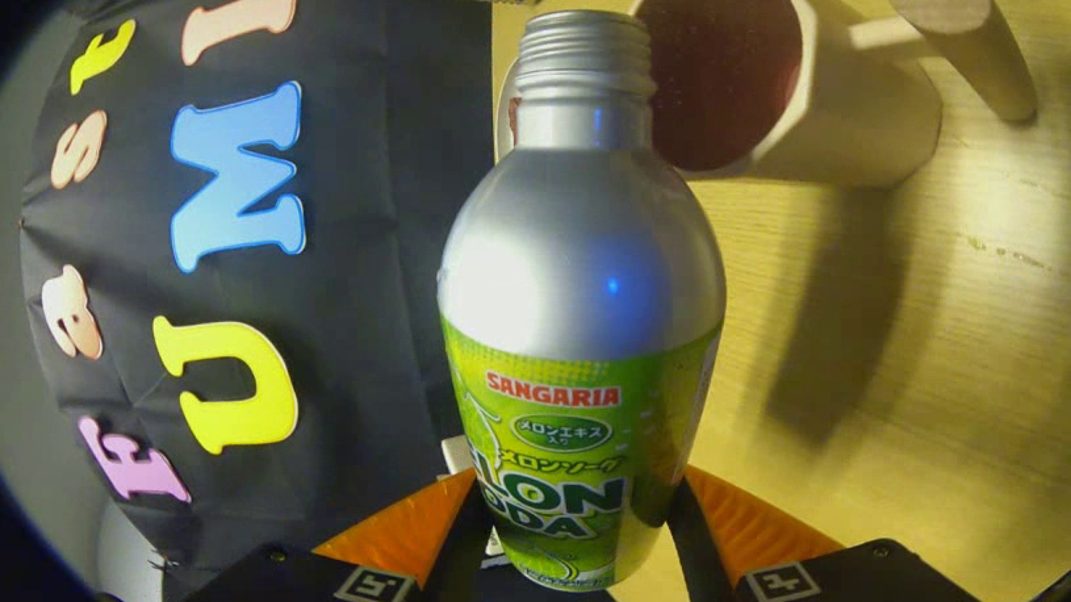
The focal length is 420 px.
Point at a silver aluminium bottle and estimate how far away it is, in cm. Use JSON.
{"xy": [582, 271], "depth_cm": 7.0}
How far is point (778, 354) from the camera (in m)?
0.20
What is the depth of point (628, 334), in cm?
7.2
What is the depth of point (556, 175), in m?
0.07
